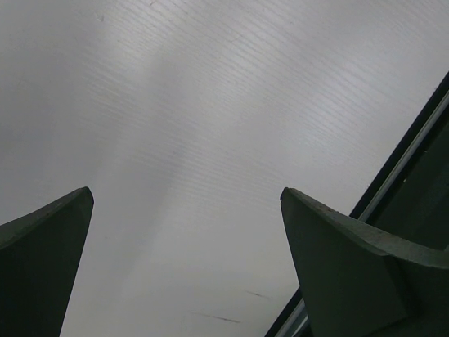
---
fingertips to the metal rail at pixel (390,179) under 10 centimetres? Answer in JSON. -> {"value": false}
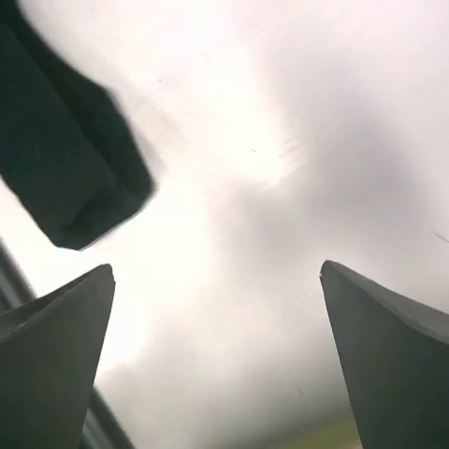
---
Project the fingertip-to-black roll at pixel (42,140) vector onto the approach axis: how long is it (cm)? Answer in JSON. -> {"value_cm": 19}
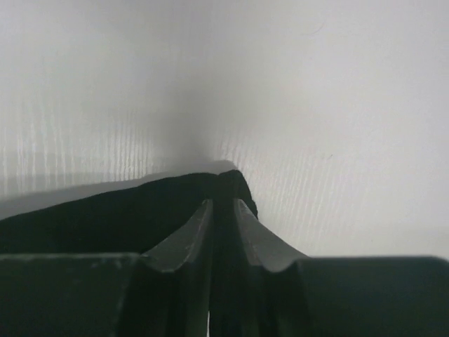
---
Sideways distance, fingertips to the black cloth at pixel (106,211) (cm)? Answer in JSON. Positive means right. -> {"right_cm": -7}
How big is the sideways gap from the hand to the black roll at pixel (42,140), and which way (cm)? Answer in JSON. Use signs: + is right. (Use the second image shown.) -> {"right_cm": -16}
